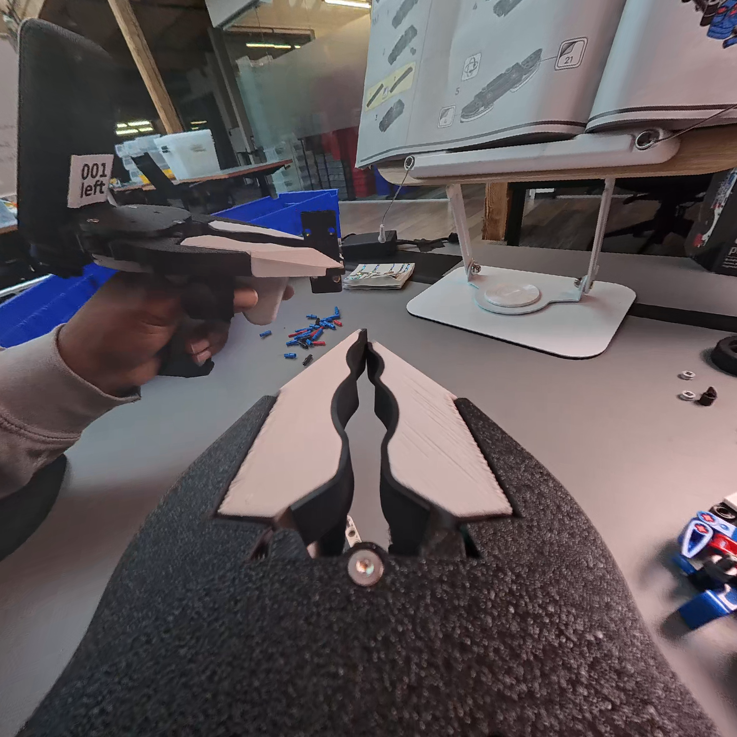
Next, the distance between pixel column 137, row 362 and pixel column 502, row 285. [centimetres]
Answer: It comes to 39.8 centimetres.
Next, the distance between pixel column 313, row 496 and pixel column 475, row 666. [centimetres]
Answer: It comes to 3.8 centimetres.
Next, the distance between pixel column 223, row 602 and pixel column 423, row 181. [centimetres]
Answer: It comes to 37.9 centimetres.
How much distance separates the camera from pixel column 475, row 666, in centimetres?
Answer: Around 4.1 centimetres.
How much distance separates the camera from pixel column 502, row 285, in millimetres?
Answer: 402 millimetres or so.
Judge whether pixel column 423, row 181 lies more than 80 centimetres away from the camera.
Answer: no
